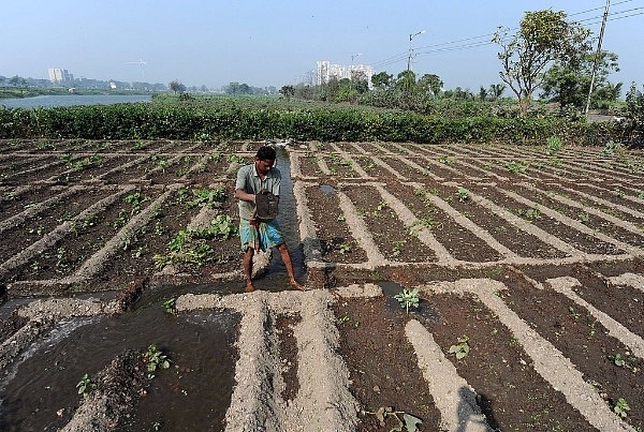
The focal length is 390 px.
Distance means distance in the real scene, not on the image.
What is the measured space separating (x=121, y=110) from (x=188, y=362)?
17.8 m

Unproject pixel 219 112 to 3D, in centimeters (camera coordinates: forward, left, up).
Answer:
(2012, 530, 539)

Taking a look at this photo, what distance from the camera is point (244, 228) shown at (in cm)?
514

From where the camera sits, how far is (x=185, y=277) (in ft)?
18.8

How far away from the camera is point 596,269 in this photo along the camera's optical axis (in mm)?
6477

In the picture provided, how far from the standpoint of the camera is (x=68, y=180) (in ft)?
35.2

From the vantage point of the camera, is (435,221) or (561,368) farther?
(435,221)

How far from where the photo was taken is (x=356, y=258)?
6.53 meters

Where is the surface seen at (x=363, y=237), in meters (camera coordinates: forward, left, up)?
(7.34, -0.78, -0.41)

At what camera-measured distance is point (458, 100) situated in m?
53.2

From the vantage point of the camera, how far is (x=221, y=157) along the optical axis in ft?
49.1

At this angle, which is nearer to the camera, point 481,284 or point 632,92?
point 481,284

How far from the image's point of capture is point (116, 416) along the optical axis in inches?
130

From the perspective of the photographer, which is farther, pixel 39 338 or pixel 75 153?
pixel 75 153

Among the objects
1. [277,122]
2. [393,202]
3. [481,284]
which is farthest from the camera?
[277,122]

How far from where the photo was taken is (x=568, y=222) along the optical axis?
8594mm

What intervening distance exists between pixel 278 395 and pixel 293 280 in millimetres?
2014

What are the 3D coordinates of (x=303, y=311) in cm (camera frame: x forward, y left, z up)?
(498, 24, -122)

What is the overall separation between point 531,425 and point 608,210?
27.4ft

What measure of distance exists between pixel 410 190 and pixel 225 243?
231 inches

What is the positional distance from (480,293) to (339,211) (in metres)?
4.15

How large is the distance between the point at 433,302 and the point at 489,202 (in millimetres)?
5503

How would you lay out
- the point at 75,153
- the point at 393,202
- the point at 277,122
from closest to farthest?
the point at 393,202 < the point at 75,153 < the point at 277,122
